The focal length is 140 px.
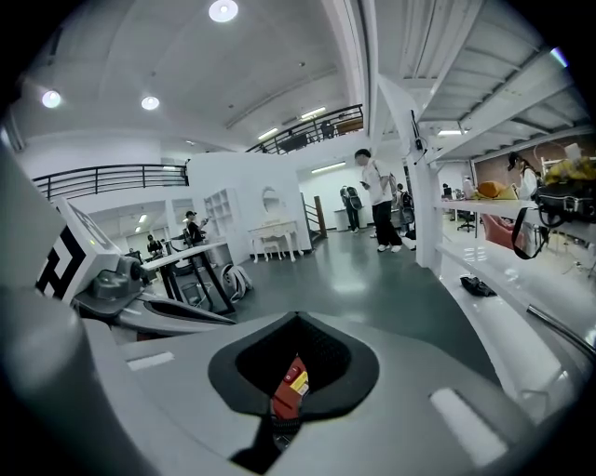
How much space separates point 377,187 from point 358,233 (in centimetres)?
199.2

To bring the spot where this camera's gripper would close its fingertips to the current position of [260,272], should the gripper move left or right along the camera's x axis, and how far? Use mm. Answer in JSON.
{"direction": "left", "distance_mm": 647}

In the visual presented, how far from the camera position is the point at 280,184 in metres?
2.83

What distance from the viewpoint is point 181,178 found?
3957 mm

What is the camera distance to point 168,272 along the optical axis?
0.89 meters

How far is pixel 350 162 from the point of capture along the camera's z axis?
14.217 feet

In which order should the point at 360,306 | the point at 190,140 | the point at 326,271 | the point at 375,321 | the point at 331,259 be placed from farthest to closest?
the point at 190,140 > the point at 331,259 > the point at 326,271 > the point at 360,306 > the point at 375,321

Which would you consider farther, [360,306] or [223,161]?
[223,161]

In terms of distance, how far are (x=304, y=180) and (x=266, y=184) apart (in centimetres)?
256.9

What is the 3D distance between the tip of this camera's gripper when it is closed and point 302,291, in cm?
154.4

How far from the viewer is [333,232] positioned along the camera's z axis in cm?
462.1

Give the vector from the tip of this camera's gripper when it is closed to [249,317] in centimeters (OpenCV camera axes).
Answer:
(-46.8, 68.6, 114.6)

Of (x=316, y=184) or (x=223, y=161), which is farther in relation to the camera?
(x=316, y=184)

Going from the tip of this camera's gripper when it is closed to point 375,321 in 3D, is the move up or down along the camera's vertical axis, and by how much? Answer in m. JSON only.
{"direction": "down", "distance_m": 0.532}

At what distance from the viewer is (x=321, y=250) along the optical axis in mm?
2990

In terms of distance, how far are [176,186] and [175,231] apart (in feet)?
5.09

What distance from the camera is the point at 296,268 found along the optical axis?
230.1cm

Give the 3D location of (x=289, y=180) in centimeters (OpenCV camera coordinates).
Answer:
(-17.1, -127.2, 275.9)

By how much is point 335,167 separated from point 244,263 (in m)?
4.32

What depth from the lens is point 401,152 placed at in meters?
3.65

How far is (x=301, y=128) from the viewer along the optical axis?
3.97 meters

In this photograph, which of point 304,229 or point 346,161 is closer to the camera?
point 304,229

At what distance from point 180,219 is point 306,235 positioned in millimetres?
4206

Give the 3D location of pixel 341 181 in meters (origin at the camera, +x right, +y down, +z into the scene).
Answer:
(1.545, -2.146, 4.624)

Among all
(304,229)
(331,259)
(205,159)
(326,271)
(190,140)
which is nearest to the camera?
(326,271)

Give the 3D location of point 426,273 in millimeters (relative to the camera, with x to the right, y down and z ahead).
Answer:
(1402, 340, 1190)

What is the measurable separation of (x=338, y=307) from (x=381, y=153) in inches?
202.73
